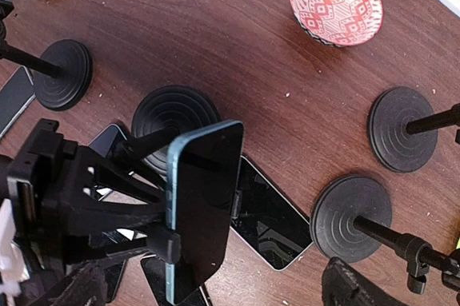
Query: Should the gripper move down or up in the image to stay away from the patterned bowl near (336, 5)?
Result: down
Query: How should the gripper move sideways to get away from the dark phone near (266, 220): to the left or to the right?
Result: left
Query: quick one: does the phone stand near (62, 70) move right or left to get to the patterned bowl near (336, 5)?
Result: right
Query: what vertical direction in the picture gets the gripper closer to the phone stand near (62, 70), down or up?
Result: up
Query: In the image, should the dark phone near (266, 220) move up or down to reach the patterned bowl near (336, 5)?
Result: up
